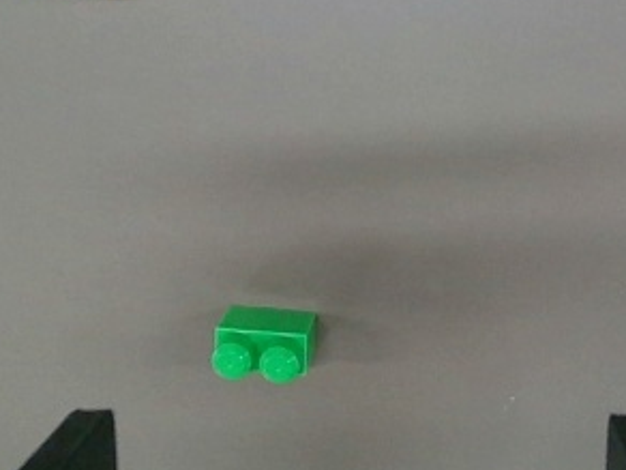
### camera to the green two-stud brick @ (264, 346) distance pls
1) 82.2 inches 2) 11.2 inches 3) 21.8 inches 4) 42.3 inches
3

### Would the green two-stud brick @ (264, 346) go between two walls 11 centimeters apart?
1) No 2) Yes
2

